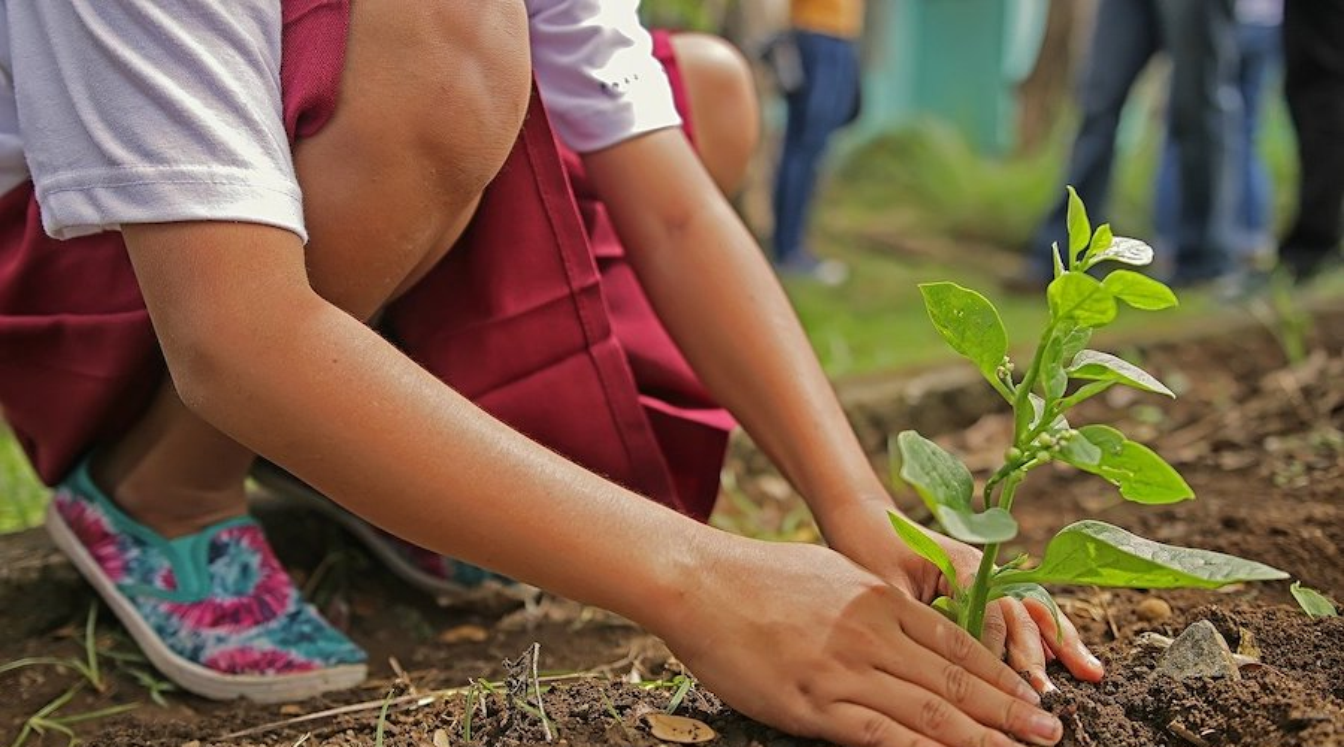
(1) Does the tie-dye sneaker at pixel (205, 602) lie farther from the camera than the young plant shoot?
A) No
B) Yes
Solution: B)
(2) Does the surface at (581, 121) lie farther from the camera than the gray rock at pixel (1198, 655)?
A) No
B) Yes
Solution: B)
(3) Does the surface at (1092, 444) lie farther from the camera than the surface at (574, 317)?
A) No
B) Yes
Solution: A)
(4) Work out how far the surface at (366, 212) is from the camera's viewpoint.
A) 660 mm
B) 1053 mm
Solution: B)
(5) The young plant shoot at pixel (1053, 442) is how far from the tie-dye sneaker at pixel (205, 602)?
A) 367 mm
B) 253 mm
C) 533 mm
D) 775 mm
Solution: C)
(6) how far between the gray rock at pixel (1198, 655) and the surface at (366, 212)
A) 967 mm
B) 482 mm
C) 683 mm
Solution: B)
